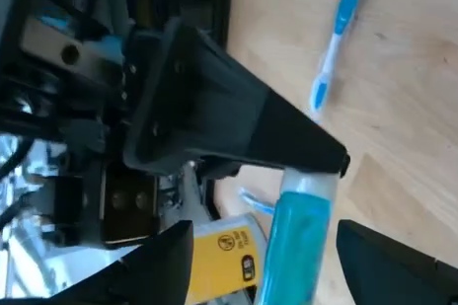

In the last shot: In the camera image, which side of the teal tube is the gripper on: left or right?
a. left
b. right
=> a
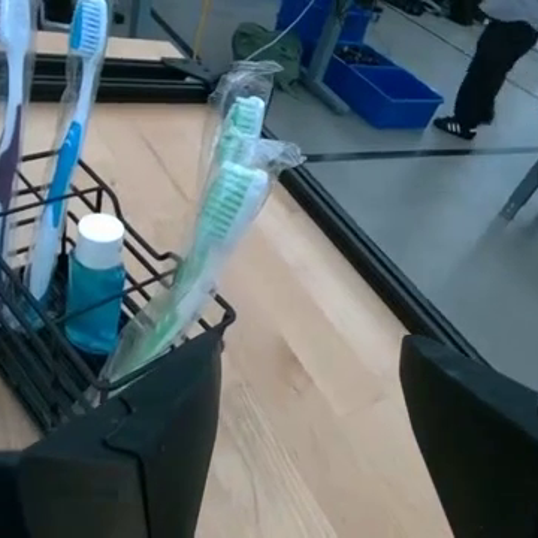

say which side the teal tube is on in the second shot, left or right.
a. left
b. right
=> a
